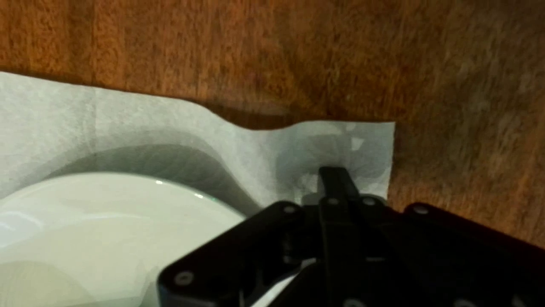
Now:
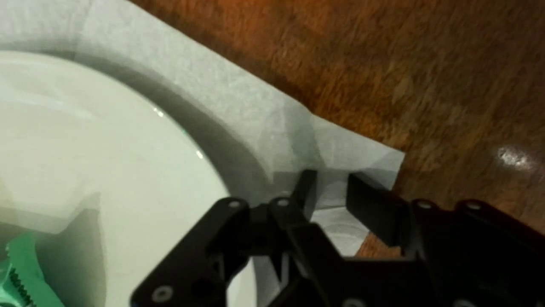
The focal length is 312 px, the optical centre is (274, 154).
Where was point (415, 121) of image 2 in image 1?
[485, 99]
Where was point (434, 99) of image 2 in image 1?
[500, 73]
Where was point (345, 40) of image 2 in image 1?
[396, 43]
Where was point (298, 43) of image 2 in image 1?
[349, 59]
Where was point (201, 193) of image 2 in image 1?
hidden
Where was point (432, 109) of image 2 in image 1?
[500, 83]
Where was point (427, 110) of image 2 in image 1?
[495, 85]
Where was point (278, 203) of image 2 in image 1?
on the gripper
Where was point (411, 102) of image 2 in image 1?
[477, 82]
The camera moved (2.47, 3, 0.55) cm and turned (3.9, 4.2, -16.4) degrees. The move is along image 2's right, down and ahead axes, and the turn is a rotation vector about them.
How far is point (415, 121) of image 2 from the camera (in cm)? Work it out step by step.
Same point in image 1: (485, 99)
Lens distortion: small
Corrected for the turn = (485, 99) rotated by (-3.9, -4.2, 16.4) degrees = (456, 178)
Parallax in y = 178 − 121 = 57 px
Pixels from centre = 178 − 154 = 24 px
Depth = (focal length × move down − pixels from centre × move ahead) / parallax = (312 × 3 − 24 × 0.55) / 57 = (936 − 13.2) / 57 = 922.8 / 57 = 16.2 cm
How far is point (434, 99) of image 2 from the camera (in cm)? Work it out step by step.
Same point in image 1: (500, 73)
Lens distortion: small
Corrected for the turn = (500, 73) rotated by (-3.9, -4.2, 16.4) degrees = (475, 158)
Parallax in y = 158 − 99 = 59 px
Pixels from centre = 158 − 154 = 4 px
Depth = (focal length × move down − pixels from centre × move ahead) / parallax = (312 × 3 − 4 × 0.55) / 59 = (936 − 2.2) / 59 = 933.8 / 59 = 15.8 cm
